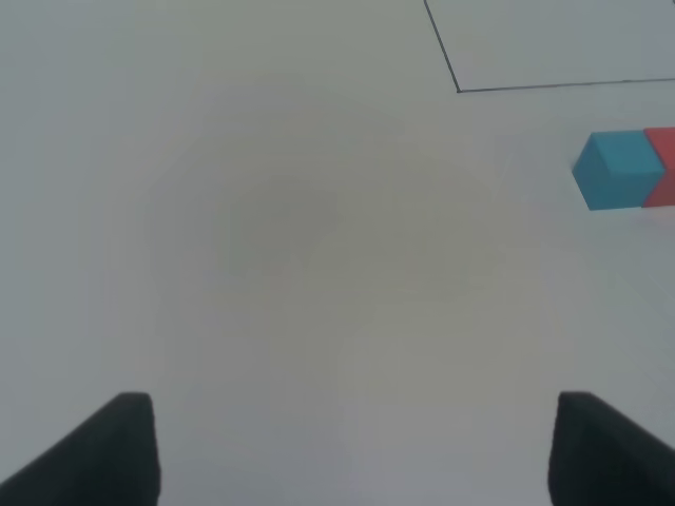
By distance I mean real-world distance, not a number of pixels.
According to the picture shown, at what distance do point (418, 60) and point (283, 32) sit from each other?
0.123m

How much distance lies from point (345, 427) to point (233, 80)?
309 mm

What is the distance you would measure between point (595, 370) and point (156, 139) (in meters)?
0.339

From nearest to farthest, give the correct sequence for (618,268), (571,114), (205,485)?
(205,485) < (618,268) < (571,114)

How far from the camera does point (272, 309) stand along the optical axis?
1.285 ft

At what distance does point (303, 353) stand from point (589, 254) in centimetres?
20.7

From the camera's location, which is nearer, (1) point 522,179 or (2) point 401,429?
(2) point 401,429

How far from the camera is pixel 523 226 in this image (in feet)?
1.467

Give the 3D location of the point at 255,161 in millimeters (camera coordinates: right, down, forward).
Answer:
(-64, -70, 469)

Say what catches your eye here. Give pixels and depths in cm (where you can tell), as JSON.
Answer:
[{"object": "blue cube", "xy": [619, 170], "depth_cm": 43.6}, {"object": "red cube", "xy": [663, 170]}]

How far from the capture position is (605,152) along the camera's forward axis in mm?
447

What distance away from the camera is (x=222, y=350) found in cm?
37.2

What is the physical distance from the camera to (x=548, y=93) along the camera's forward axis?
0.542 meters

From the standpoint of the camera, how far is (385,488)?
32.9cm

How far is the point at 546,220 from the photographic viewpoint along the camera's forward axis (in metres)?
0.451

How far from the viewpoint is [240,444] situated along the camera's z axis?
0.339 meters

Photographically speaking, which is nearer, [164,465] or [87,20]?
[164,465]

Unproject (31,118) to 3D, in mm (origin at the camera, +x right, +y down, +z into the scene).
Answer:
(-231, -103, 479)
